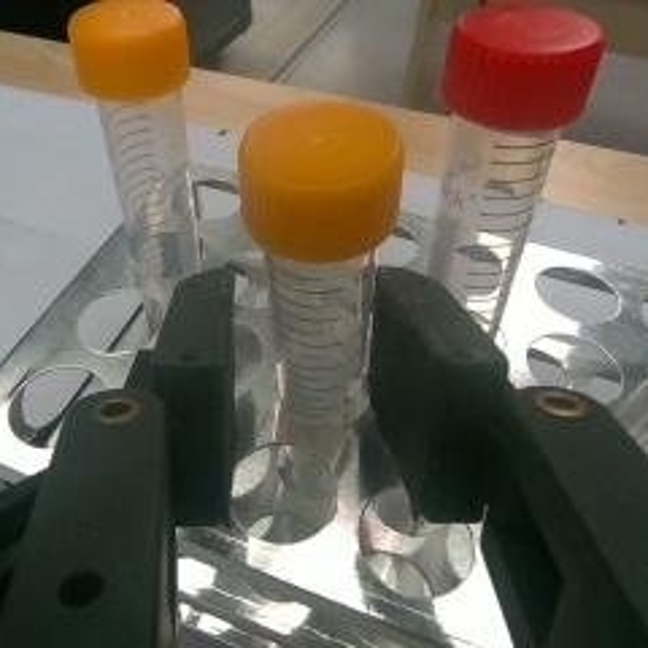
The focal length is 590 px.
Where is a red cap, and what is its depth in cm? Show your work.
Pixel: (525, 47)
Edges: (446, 54), (593, 78)
Apparent size = sqrt((593 - 446)^2 + (78 - 54)^2) = 149 px
Real size: about 2.0 cm
Depth = focal length * real size / apparent size = 590 * 2.0 / 149 = 7.9 cm
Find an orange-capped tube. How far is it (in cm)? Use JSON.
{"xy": [322, 152], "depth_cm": 7.2}
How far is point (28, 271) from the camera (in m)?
0.245
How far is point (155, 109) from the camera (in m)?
0.109
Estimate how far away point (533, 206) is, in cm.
9.7
